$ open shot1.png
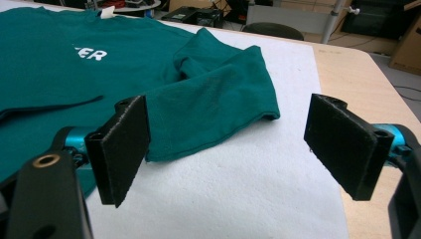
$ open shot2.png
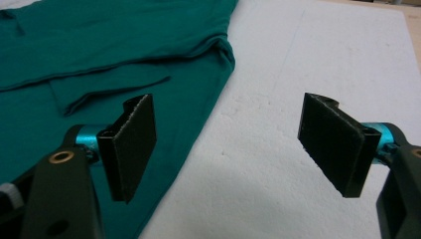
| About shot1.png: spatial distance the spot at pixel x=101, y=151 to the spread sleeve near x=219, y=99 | 15.5 centimetres |
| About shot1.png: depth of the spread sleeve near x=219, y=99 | 21.6 centimetres |
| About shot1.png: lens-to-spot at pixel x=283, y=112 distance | 21.7 centimetres |
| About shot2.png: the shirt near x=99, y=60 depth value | 23.3 centimetres |
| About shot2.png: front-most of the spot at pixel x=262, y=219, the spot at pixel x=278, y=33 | the spot at pixel x=262, y=219 |
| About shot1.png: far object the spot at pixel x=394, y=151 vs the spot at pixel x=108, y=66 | the spot at pixel x=108, y=66 |
